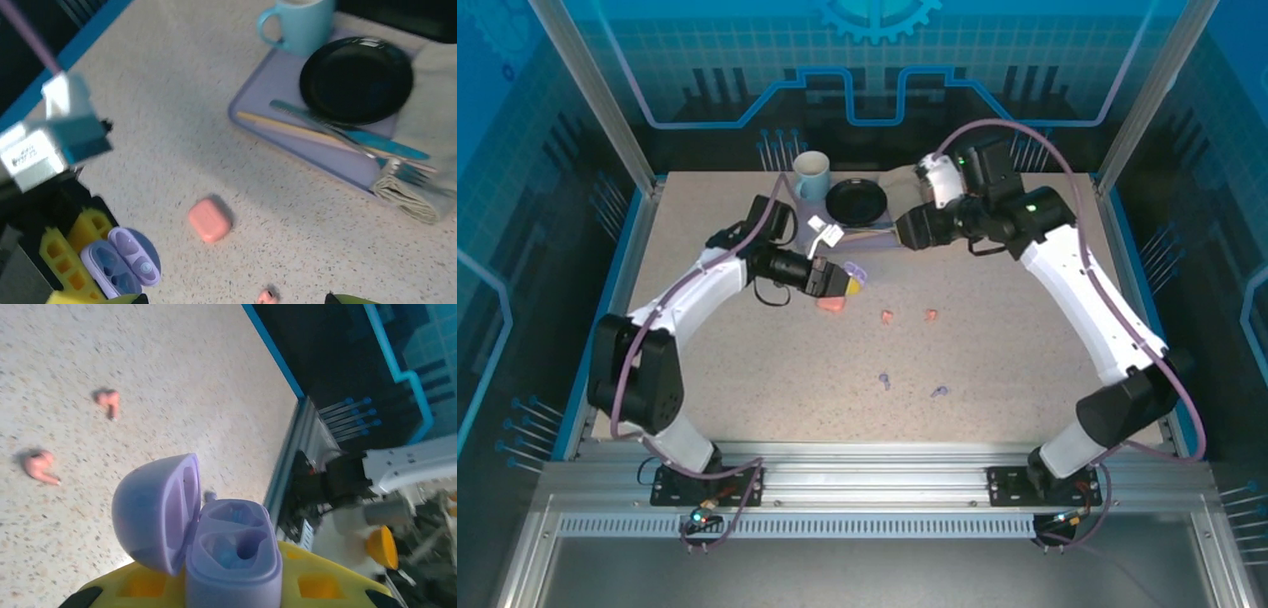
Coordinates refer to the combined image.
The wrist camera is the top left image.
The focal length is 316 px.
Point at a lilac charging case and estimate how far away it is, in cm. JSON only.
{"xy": [119, 261], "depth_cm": 20.5}
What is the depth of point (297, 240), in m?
0.398
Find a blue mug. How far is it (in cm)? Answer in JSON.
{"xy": [302, 21], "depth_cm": 41.7}
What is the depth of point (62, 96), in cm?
17.9
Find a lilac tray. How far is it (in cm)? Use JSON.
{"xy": [286, 118], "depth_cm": 45.7}
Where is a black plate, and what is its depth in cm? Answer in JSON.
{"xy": [356, 78], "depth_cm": 44.3}
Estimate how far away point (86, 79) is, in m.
0.604
